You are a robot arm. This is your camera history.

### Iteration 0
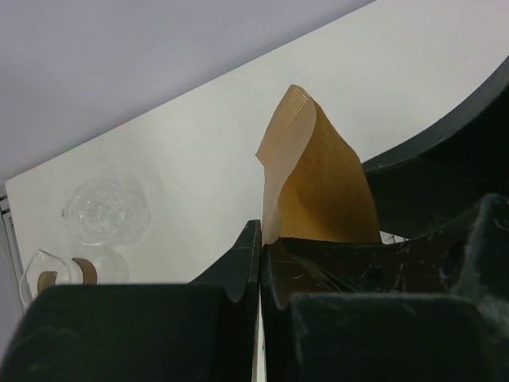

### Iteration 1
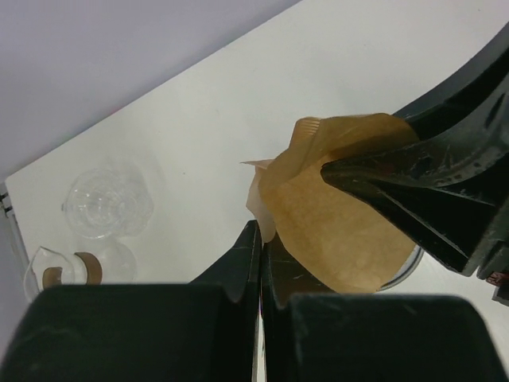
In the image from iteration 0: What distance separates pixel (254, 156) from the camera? Around 0.541m
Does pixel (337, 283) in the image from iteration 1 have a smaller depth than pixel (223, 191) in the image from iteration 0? Yes
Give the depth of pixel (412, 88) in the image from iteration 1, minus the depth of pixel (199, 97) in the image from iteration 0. -0.106m
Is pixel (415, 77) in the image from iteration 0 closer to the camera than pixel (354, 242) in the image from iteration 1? No
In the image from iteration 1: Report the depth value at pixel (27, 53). Around 0.397m
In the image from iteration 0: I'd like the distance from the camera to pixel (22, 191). Around 0.593m
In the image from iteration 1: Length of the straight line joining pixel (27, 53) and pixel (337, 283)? Around 0.472m
